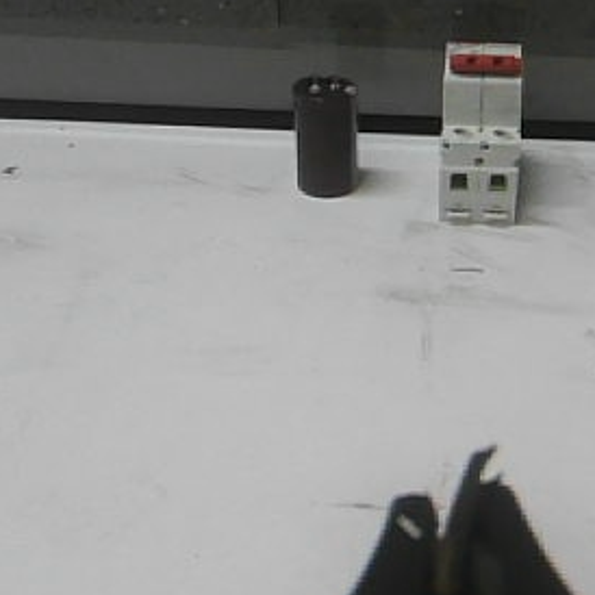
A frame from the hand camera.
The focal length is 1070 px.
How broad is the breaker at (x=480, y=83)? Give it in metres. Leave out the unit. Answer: 0.035
